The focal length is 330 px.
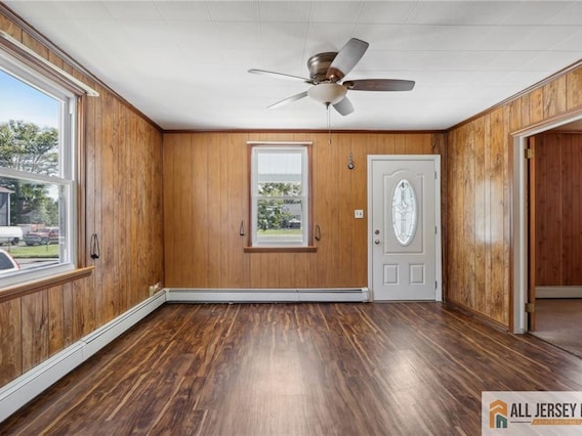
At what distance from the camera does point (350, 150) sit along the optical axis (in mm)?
4807

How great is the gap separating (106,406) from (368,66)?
317 cm

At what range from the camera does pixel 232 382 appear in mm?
2418

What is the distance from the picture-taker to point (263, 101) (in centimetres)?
354

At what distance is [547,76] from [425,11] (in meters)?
1.76

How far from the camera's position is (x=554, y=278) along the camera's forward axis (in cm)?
508

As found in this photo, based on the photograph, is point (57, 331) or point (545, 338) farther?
point (545, 338)

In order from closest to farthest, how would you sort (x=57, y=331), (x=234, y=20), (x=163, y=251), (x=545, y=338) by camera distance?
1. (x=234, y=20)
2. (x=57, y=331)
3. (x=545, y=338)
4. (x=163, y=251)

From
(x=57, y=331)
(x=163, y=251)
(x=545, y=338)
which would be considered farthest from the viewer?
(x=163, y=251)

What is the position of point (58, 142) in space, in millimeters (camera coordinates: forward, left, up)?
(2610, 1887, 613)

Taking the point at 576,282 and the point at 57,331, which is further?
the point at 576,282

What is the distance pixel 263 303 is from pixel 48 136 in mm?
3229

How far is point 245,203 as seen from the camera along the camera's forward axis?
4738mm

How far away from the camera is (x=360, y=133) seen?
479 cm

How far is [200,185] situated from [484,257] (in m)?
3.84

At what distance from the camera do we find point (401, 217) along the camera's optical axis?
191 inches

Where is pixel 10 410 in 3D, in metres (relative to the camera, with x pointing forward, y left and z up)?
(1.98, 1.74, -1.20)

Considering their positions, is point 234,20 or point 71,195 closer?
point 234,20

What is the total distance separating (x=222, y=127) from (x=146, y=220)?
1643 millimetres

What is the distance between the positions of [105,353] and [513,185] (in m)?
4.38

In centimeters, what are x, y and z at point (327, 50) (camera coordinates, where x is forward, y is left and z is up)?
(243, -27, 125)

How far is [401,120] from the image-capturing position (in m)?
4.28

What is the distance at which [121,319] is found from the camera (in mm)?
3388
